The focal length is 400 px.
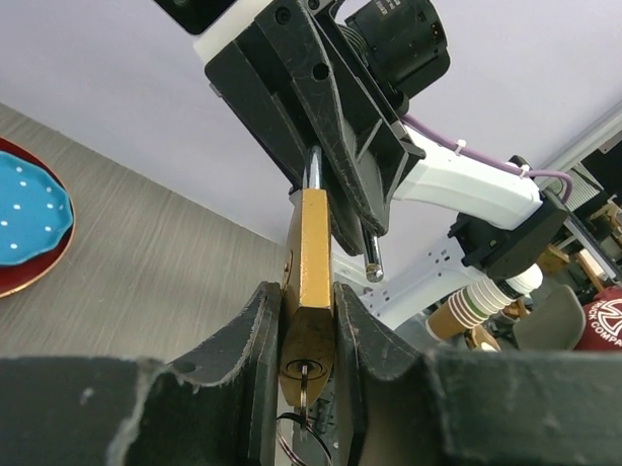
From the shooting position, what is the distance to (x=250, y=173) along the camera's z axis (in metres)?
0.797

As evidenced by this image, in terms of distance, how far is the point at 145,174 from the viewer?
749mm

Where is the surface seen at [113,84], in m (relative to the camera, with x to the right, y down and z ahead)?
(-0.338, -0.255, 0.683)

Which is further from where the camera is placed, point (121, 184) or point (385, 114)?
point (121, 184)

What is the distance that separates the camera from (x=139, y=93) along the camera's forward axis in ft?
2.273

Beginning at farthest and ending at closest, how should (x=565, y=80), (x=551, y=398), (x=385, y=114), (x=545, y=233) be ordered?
1. (x=565, y=80)
2. (x=545, y=233)
3. (x=385, y=114)
4. (x=551, y=398)

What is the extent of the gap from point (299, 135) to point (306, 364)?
0.373 feet

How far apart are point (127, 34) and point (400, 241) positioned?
0.670 meters

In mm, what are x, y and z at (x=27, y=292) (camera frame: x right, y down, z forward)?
(-355, 74, 496)

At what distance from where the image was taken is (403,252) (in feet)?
3.117

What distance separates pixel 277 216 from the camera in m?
0.862

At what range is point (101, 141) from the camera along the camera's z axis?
72.8 centimetres

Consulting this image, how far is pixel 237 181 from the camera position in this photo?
2.650ft

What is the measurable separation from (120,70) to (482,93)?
62.0 centimetres

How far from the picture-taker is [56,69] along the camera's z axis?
668 mm

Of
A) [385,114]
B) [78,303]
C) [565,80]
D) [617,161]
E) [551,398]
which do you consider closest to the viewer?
[551,398]

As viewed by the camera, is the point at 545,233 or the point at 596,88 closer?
the point at 545,233

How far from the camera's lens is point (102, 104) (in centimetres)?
70.7

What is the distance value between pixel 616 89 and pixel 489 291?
0.439 m

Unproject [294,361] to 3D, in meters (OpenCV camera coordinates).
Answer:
(-0.005, 0.039, 0.121)

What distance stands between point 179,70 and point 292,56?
22.06 inches

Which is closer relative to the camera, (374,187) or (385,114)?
(374,187)

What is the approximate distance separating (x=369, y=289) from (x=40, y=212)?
663 mm
